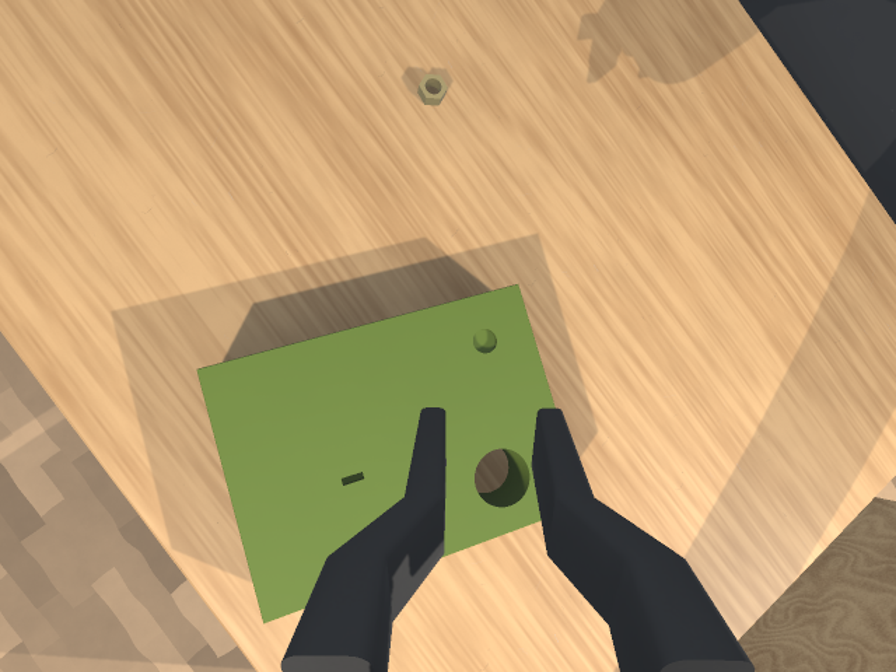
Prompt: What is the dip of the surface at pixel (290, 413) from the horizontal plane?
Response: About 0 deg

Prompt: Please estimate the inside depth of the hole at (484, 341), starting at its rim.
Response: About 0.4 centimetres

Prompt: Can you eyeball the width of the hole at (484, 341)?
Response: About 1.6 centimetres

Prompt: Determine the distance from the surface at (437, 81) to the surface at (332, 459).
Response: About 28.9 centimetres

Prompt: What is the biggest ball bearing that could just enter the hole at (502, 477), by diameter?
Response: About 3.7 centimetres

